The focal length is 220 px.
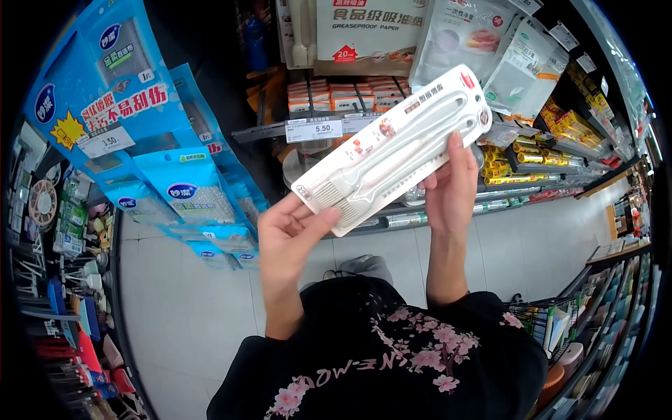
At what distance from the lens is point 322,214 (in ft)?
0.70

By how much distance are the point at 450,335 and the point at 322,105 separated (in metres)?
0.47

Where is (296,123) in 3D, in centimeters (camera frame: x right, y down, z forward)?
(-7.9, -16.0, 35.3)

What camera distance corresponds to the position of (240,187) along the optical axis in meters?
0.31

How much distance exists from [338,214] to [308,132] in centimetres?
21.6

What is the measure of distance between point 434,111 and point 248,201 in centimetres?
30.6

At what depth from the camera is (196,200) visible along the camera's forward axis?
22.4cm

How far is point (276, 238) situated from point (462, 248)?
24.4 centimetres

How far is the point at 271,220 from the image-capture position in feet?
0.73

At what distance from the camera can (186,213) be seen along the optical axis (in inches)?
9.87

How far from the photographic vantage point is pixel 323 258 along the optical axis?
4.556 feet

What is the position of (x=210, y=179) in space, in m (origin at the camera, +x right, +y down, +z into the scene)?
(-0.140, -0.037, 0.201)

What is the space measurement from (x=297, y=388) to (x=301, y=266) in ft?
0.45

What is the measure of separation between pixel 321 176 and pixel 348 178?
0.03 meters

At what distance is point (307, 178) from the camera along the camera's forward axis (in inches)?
8.55

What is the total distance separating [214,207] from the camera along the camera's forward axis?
9.64 inches

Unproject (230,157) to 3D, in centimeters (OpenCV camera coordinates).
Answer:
(-13.5, -7.0, 23.5)

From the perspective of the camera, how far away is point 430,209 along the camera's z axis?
0.26 meters
